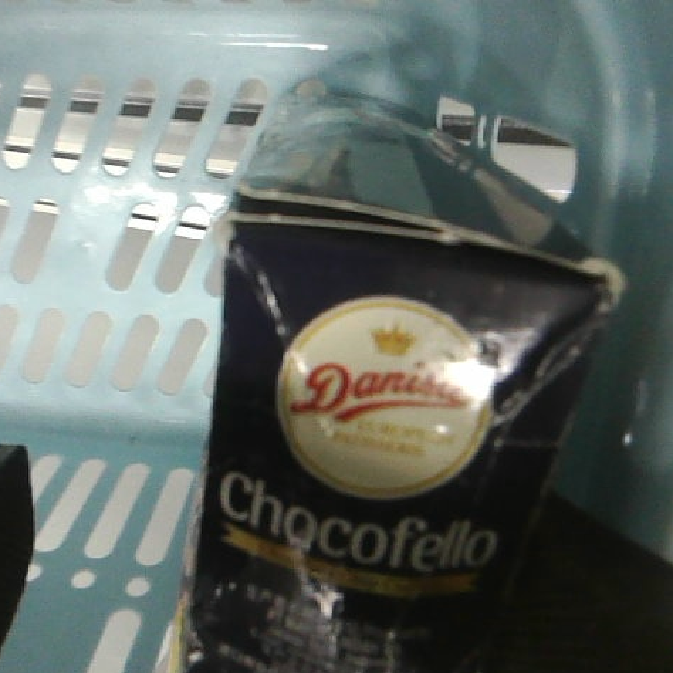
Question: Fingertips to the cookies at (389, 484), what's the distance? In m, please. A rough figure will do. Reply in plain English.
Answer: That's about 0.05 m.

